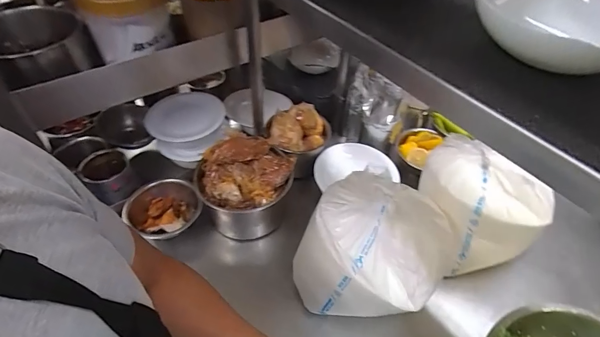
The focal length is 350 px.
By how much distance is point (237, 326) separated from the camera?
0.419 meters

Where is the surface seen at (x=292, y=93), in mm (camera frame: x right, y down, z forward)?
(-22, -223, 1034)

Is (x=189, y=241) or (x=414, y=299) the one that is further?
(x=189, y=241)

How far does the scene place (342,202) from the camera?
55.4 cm

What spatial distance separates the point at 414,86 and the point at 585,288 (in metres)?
0.731

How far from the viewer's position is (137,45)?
1.908 feet

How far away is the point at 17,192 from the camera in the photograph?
0.712 feet

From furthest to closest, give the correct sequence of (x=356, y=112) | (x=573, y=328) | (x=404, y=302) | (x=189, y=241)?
(x=356, y=112), (x=189, y=241), (x=573, y=328), (x=404, y=302)

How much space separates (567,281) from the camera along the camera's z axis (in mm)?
764

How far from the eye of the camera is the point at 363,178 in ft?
1.978

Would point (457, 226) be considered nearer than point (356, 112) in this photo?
Yes

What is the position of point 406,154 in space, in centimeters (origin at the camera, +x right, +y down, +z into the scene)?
(26.7, -3.5, 87.1)

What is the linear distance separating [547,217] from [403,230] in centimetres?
26.8

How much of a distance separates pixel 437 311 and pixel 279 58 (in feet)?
2.759

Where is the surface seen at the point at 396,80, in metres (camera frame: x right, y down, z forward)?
(0.103, -0.095, 0.371)

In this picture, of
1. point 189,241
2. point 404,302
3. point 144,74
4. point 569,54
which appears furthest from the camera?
point 189,241

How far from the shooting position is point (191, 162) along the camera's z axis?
87.2 centimetres

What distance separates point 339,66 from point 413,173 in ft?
1.242

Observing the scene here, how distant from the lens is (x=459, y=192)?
614mm

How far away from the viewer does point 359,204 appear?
1.754 feet

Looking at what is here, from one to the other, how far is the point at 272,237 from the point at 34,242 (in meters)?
0.563

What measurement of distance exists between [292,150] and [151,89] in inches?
12.48

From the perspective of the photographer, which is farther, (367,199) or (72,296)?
(367,199)
